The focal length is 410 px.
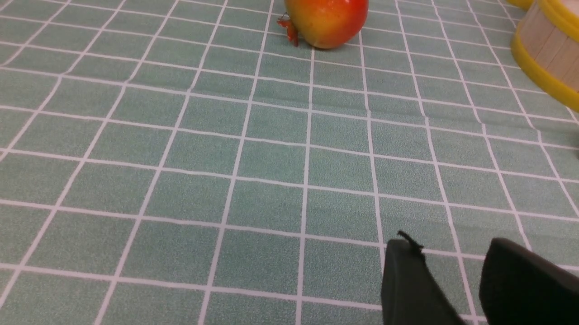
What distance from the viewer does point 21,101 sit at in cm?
29.5

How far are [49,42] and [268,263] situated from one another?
0.911 feet

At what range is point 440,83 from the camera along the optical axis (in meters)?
0.389

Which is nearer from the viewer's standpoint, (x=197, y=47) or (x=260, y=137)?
(x=260, y=137)

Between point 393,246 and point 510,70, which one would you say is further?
point 510,70

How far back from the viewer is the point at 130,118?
0.980ft

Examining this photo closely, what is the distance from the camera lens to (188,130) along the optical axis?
0.980 feet

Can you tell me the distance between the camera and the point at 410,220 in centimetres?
26.8

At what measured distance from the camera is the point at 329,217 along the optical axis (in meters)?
0.261

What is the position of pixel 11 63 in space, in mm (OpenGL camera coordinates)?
(-223, 83, -324)

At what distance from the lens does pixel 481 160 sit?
320 millimetres

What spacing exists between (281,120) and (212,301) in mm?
154

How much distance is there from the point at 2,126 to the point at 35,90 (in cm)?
4.2

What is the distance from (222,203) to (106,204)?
0.069 m

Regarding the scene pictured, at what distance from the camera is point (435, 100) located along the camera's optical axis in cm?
36.7

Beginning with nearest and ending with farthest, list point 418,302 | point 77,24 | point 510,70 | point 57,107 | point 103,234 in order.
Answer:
point 418,302 < point 103,234 < point 57,107 < point 77,24 < point 510,70

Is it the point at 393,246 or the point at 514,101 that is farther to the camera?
the point at 514,101

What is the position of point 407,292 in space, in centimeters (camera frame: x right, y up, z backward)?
(2.5, -2.7, -8.9)

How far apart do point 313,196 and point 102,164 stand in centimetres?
13.9

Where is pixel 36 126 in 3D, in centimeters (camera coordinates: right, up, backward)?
(-17.5, 2.8, -28.1)

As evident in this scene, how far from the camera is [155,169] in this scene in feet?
0.883

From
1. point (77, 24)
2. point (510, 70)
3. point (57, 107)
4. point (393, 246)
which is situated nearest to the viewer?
point (393, 246)

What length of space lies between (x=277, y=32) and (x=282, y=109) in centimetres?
12.2
